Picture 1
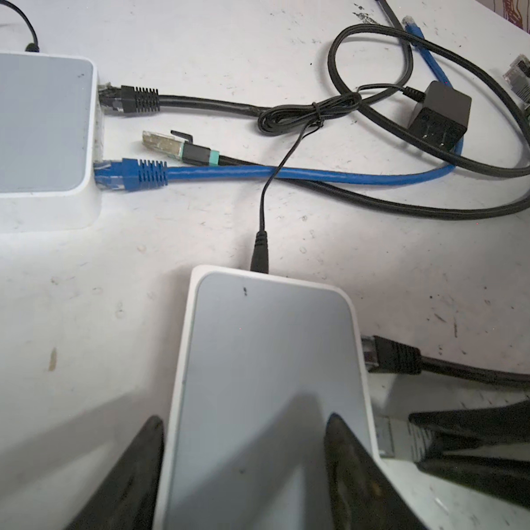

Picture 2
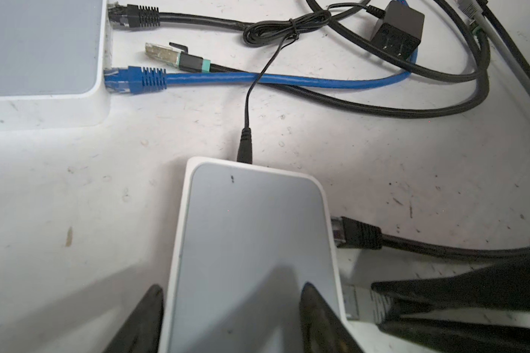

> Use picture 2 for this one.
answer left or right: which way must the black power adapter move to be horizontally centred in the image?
left
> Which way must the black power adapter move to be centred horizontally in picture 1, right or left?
left
